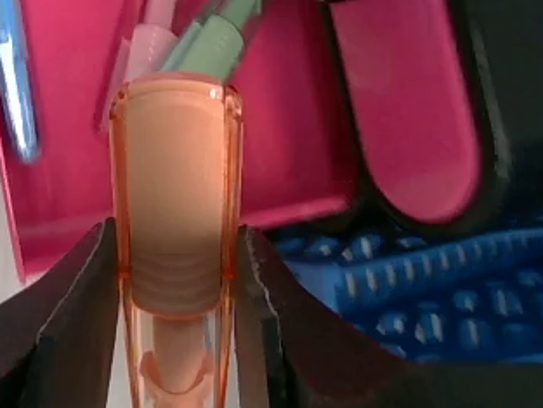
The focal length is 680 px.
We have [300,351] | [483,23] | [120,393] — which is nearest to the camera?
[300,351]

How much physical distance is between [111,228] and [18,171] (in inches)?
4.66

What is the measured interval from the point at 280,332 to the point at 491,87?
13.7cm

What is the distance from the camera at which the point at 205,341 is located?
5.63 inches

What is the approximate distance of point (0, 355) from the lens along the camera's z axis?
0.252ft

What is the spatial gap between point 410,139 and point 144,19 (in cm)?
11.4

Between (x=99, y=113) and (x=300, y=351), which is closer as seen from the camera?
(x=300, y=351)

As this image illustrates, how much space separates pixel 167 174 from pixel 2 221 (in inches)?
7.95

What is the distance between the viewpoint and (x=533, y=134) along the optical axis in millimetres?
209

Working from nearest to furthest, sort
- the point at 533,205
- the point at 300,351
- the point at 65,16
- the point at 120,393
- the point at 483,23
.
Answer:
the point at 300,351 → the point at 483,23 → the point at 533,205 → the point at 65,16 → the point at 120,393

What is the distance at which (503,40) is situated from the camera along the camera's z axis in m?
0.20

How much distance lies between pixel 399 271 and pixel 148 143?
0.16 meters

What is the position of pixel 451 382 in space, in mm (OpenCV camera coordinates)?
(9, 9, 35)

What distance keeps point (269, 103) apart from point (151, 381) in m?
0.17

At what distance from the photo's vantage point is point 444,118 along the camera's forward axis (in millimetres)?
209

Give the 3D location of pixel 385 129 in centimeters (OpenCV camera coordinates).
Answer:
(3.8, -2.5, 23.0)

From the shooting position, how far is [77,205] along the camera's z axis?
0.846 ft

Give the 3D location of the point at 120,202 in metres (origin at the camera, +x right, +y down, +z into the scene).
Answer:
(-0.030, 0.000, 0.132)

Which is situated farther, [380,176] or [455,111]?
[380,176]

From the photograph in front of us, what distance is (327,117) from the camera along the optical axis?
0.965 feet

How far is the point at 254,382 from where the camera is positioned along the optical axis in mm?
92

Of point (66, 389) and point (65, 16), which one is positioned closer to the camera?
point (66, 389)

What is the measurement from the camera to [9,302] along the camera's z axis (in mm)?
97
